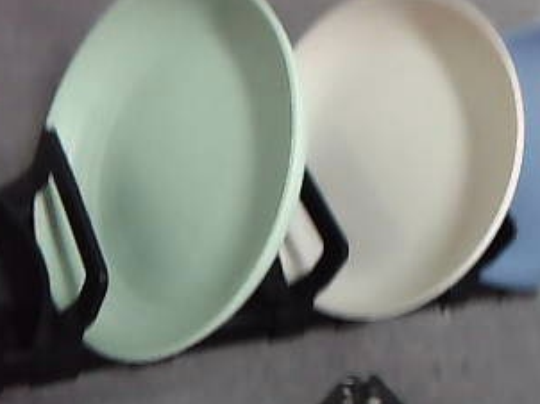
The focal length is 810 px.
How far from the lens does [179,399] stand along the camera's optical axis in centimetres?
44.0

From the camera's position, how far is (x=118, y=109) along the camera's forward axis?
47.2 centimetres

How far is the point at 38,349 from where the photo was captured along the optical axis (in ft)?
1.344

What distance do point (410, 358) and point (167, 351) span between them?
0.650ft

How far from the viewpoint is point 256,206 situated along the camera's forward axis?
1.236 feet

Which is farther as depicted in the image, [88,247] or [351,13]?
[351,13]

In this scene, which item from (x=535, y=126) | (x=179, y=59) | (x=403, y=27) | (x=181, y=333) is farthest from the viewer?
(x=535, y=126)

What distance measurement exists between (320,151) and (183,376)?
0.164 metres

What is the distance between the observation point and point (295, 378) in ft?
1.551

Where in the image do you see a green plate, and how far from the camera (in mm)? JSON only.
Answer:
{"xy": [176, 161], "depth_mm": 431}

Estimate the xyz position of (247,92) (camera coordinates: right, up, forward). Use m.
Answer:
(-0.010, 0.053, 0.401)

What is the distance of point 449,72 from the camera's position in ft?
1.486

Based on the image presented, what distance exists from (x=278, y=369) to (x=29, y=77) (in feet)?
0.856

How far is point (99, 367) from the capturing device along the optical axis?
1.434 feet

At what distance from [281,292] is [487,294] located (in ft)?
0.581

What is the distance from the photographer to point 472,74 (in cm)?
43.5

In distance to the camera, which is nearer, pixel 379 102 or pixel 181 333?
pixel 181 333

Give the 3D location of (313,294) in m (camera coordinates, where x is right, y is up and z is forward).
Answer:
(0.025, -0.053, 0.461)
